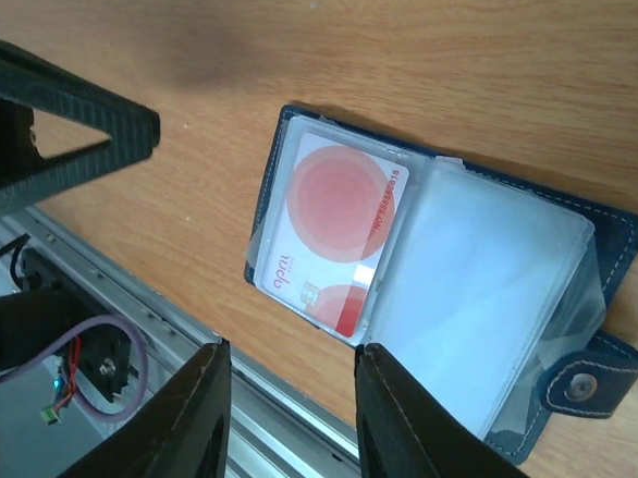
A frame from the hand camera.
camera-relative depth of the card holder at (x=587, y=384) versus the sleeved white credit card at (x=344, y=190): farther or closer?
closer
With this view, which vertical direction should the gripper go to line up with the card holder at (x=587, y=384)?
down
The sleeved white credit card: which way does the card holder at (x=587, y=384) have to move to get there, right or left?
left
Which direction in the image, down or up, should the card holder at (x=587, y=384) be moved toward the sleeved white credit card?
up
